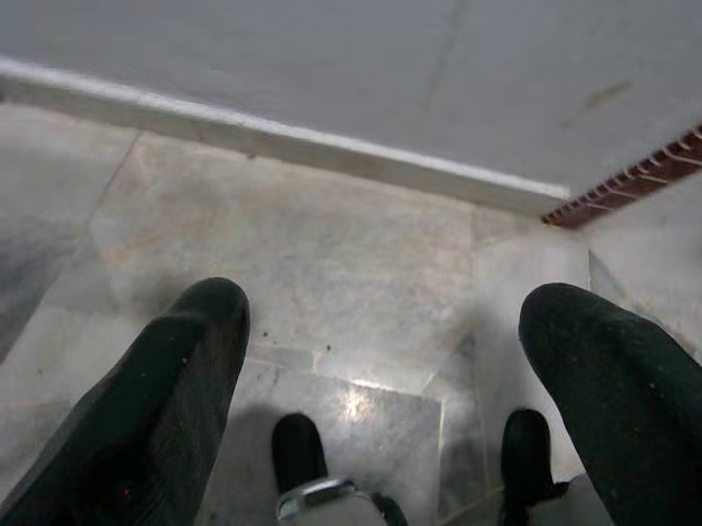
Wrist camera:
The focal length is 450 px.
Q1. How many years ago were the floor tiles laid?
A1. The photo doesn't show when the tiles were laid, so I can't tell.

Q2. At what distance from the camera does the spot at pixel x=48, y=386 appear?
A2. 0.641m.

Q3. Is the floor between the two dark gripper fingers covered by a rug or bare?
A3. The floor there is bare.

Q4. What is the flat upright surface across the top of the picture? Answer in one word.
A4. Wall

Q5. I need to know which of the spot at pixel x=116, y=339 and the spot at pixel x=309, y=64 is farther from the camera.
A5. The spot at pixel x=116, y=339.

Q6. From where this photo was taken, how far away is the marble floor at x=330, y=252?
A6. 0.726m.

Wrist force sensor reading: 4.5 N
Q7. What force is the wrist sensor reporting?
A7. 4.5 N

